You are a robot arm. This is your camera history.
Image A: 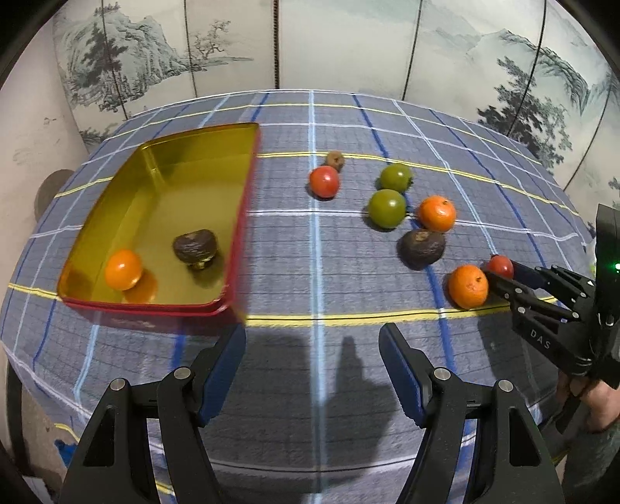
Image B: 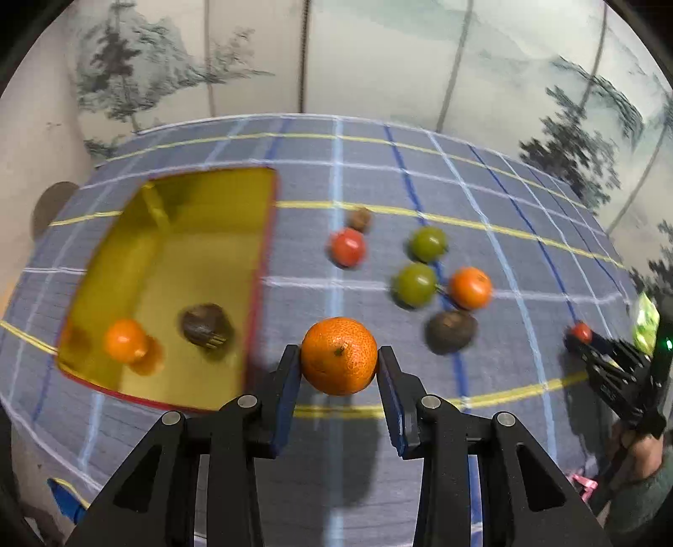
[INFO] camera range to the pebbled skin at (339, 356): 11 centimetres
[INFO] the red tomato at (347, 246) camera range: 22 centimetres
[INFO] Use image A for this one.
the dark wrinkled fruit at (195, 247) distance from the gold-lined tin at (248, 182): 7 centimetres
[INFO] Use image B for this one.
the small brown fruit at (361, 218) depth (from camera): 25 centimetres
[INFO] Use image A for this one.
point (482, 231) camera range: 23 centimetres
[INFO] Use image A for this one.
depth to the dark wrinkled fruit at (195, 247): 17 centimetres
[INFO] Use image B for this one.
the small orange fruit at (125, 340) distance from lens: 15 centimetres
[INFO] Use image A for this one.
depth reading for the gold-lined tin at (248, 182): 18 centimetres
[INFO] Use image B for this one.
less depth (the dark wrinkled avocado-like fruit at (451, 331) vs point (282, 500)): point (282, 500)
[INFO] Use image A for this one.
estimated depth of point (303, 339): 16 centimetres
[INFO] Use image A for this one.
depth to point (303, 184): 25 centimetres
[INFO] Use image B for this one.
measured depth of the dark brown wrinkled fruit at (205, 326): 16 centimetres
